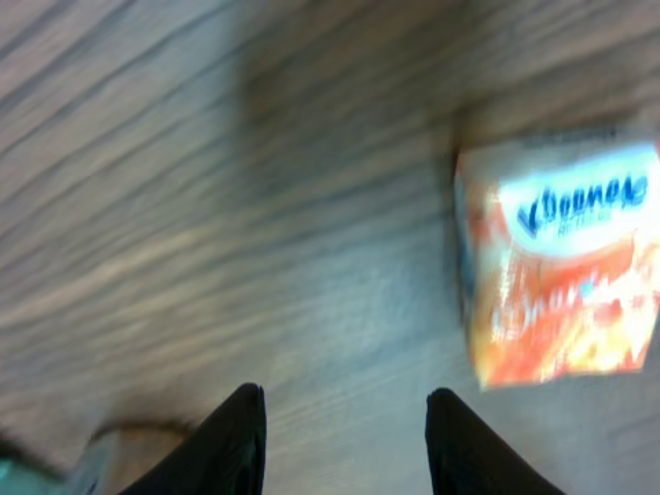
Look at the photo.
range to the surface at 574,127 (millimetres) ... 120
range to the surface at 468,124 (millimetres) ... 120
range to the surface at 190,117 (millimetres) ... 122
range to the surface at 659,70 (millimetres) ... 111
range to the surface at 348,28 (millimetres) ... 109
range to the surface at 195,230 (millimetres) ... 141
